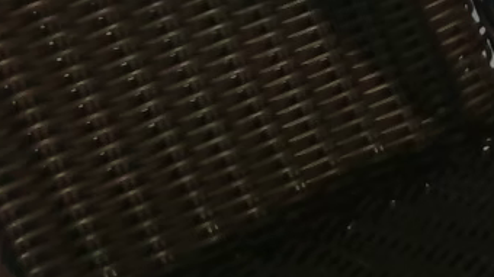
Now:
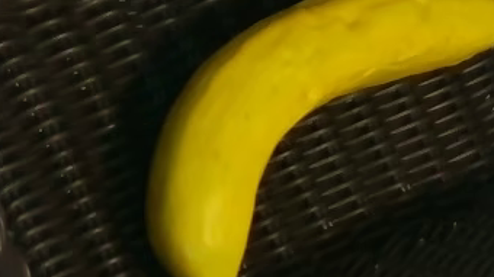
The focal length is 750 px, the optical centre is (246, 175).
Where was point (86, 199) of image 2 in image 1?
[54, 158]
